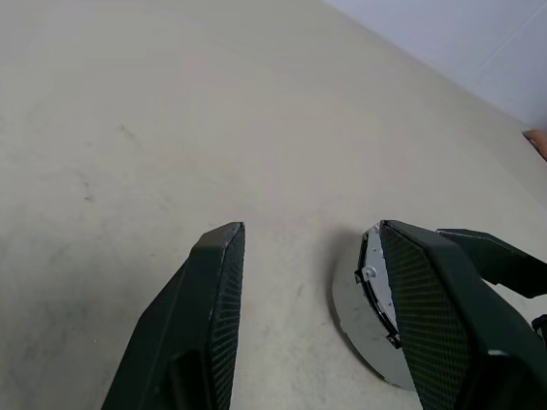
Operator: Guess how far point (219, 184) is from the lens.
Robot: 8.5 in.
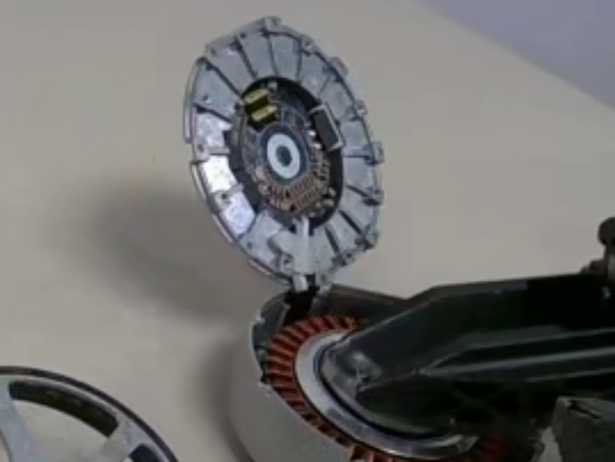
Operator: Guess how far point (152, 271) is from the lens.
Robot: 12.0 in.
